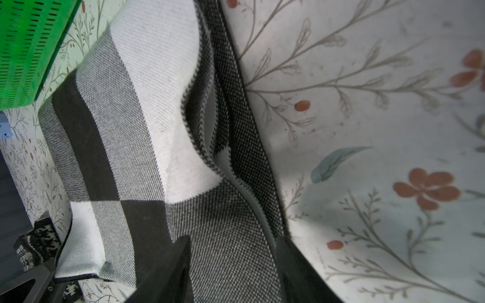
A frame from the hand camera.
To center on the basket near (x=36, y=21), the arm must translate left.
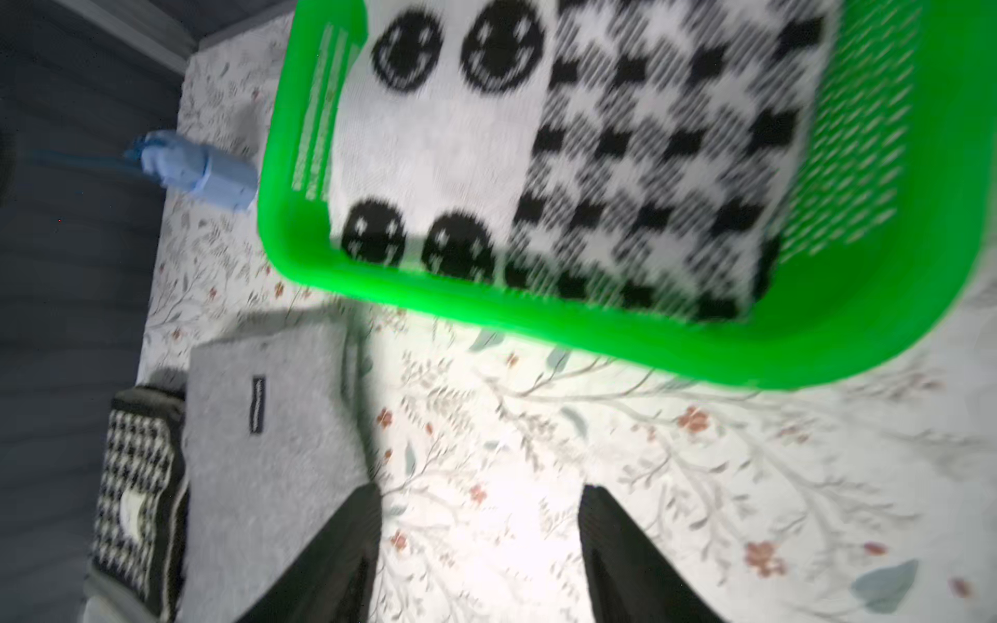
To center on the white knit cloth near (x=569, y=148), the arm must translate right.
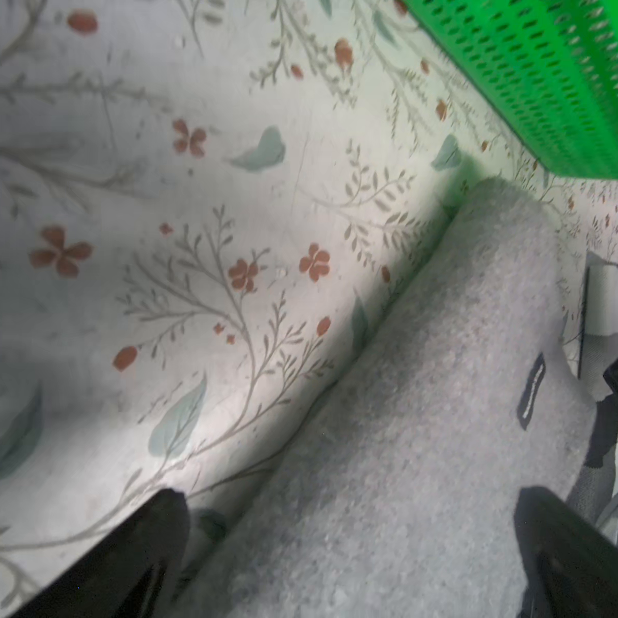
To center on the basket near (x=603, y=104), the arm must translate right.
